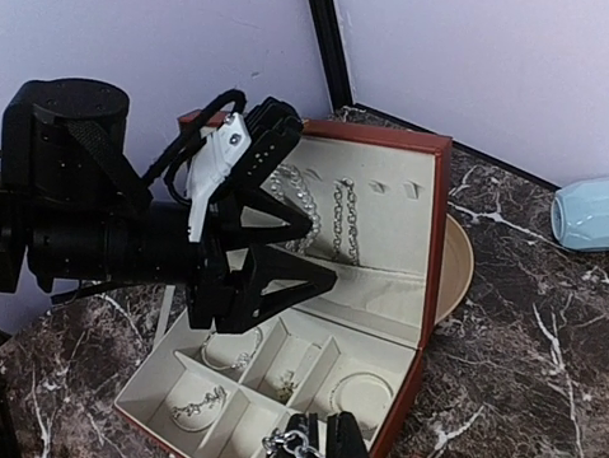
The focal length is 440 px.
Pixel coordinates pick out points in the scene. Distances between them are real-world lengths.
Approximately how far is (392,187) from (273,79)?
466mm

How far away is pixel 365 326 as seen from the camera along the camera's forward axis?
363 millimetres

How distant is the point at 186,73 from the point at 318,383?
0.462 meters

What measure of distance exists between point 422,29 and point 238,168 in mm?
446

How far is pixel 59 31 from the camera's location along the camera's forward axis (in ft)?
1.469

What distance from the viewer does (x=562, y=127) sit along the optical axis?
462mm

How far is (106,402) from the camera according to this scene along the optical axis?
426 mm

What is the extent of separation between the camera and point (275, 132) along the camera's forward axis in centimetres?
23.5

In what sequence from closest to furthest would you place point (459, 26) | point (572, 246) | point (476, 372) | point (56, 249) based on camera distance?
point (56, 249) → point (476, 372) → point (572, 246) → point (459, 26)

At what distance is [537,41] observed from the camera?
0.423 m

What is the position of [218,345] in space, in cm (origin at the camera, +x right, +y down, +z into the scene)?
(-9.2, 12.3, 44.6)

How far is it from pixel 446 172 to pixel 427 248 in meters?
0.062

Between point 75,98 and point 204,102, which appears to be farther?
point 204,102

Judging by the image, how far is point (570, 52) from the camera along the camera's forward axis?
0.397 meters

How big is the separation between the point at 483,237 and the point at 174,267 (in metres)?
0.359

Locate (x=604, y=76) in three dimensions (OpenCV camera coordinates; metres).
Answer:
(0.329, -0.164, 0.378)

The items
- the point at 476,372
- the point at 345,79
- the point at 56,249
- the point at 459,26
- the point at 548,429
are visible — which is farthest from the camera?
the point at 345,79

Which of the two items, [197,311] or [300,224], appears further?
[300,224]

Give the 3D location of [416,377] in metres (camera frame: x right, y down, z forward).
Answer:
(0.093, 0.125, 0.344)

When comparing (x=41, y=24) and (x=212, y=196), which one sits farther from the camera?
(x=41, y=24)

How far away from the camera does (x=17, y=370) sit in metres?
0.478

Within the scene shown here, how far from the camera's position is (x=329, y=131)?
301mm

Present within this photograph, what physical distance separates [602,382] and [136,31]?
2.216 ft
